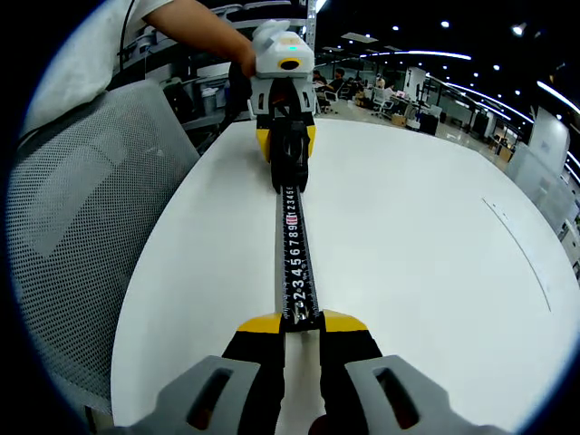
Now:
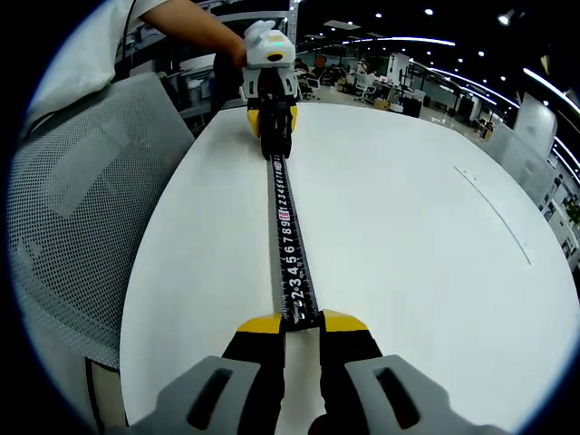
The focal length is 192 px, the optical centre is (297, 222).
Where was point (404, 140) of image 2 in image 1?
[432, 166]
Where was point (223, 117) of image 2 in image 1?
[233, 132]
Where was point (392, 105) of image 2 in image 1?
[409, 121]
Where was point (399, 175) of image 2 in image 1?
[431, 214]
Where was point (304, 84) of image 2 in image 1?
[322, 97]
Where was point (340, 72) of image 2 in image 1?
[357, 86]
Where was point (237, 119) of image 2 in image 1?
[248, 135]
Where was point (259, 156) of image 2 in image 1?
[269, 186]
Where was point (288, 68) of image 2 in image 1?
[306, 79]
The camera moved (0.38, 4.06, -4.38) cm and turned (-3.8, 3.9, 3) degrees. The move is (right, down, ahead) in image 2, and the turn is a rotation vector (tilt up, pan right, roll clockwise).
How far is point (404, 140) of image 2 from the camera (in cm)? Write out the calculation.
In image 1: (432, 166)
Lens distortion: too large to triangulate
Depth ≈ 39.4 cm
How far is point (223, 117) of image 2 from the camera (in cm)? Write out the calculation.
In image 1: (233, 132)
Lens distortion: too large to triangulate
Depth ≈ 47.0 cm
